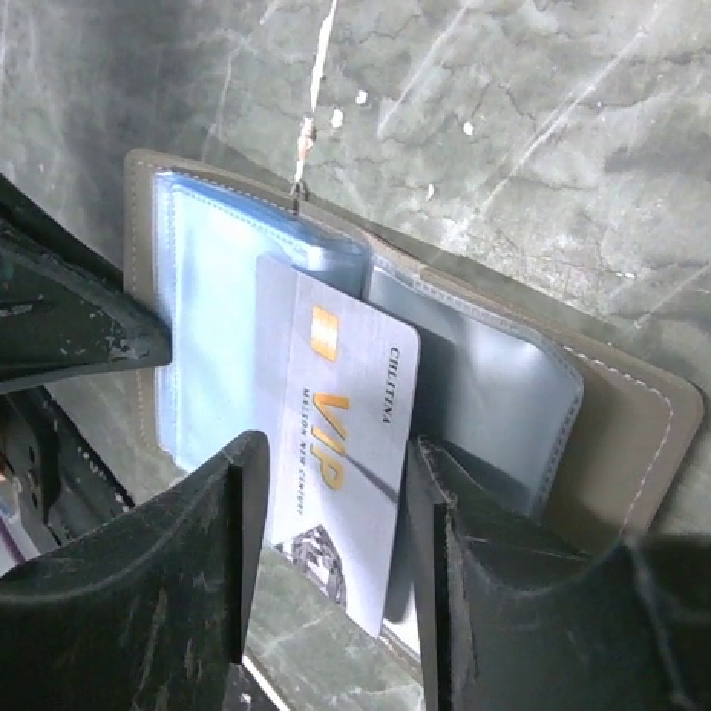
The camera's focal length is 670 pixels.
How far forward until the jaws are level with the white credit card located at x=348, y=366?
0.013 metres
